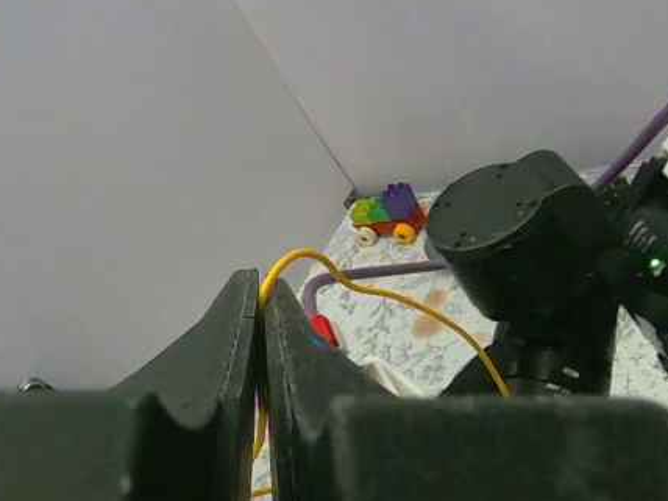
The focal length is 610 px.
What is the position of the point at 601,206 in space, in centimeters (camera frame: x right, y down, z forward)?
(11.5, -1.9, 27.7)

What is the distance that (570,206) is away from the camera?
271 millimetres

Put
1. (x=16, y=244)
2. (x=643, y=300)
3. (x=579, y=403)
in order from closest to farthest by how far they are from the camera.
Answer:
(x=579, y=403) → (x=643, y=300) → (x=16, y=244)

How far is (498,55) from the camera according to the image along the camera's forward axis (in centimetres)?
76.2

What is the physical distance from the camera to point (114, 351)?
0.688 metres

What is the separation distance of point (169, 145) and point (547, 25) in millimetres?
471

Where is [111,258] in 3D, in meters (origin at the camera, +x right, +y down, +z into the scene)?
(-0.258, 0.010, 0.690)

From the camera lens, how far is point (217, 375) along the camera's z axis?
0.275 ft

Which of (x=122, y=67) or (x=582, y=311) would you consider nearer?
(x=582, y=311)

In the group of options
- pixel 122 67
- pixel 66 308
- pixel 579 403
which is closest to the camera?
pixel 579 403

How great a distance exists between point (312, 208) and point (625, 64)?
0.460m

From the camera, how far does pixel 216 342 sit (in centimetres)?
9.7

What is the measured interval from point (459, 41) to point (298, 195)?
324 millimetres

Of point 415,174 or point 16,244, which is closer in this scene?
point 16,244

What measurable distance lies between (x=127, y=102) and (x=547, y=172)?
57.5 cm

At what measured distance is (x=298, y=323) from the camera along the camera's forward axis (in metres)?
0.108

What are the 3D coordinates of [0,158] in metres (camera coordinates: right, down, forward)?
(-0.345, -0.095, 0.597)

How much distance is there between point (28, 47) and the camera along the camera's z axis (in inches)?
24.46

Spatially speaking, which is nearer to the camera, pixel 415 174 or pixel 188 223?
pixel 188 223

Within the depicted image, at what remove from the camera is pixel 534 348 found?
301mm

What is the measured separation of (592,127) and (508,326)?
55.8cm

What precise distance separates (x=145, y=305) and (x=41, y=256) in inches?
5.59

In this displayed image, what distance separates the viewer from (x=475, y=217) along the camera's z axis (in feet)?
0.920
